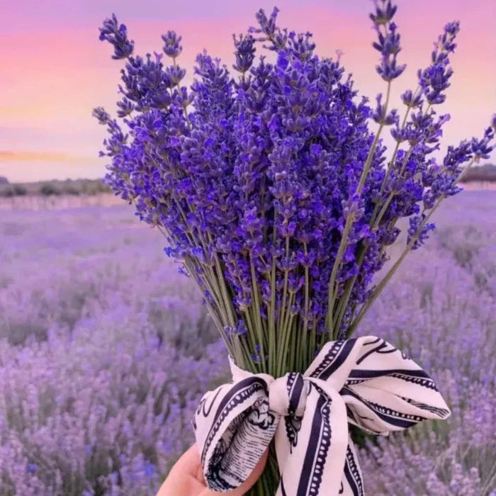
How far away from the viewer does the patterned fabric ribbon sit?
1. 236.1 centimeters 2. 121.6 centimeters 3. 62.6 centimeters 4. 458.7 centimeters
3
